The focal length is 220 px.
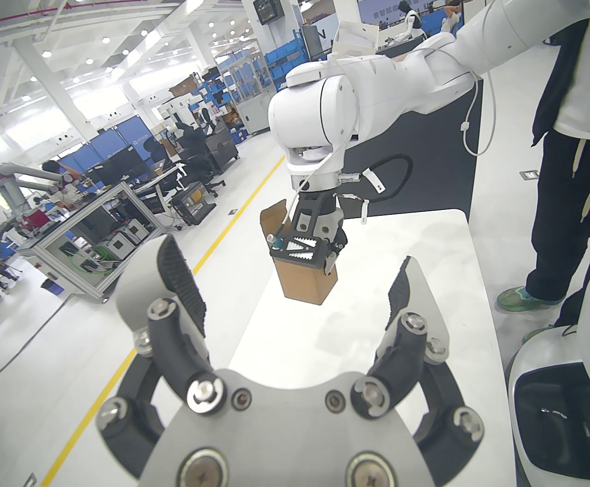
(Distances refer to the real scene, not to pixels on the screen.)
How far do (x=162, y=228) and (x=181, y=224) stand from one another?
0.835ft

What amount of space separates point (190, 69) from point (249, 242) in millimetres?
7905

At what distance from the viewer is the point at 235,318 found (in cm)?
158.2

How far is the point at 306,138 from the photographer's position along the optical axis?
0.289 metres

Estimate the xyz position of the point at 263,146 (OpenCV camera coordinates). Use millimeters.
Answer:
(-509, -2134, 4719)

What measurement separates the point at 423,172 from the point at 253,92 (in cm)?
601.7

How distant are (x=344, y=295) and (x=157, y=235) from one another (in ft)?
10.067

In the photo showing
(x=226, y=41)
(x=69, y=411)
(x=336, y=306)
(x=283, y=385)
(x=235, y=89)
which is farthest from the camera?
(x=226, y=41)

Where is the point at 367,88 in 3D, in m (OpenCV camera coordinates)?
(0.104, -0.204, 0.276)

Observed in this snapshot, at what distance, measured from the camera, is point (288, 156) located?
32.4 cm

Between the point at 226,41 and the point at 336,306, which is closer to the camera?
the point at 336,306

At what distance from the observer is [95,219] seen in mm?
2867

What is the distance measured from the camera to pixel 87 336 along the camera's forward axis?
211.2 cm

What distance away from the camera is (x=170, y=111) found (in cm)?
391.3

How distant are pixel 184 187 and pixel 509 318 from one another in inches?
138.60

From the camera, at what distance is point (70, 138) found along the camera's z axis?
5.501 metres

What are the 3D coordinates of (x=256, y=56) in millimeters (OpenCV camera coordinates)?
(-785, -4788, 5338)

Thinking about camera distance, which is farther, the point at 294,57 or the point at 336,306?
the point at 294,57

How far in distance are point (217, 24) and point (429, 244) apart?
936.9 centimetres

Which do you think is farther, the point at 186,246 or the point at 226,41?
the point at 226,41

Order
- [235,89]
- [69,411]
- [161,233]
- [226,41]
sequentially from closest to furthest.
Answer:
[69,411]
[161,233]
[235,89]
[226,41]

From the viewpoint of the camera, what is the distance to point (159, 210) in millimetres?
3024

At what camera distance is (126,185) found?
268.1 cm
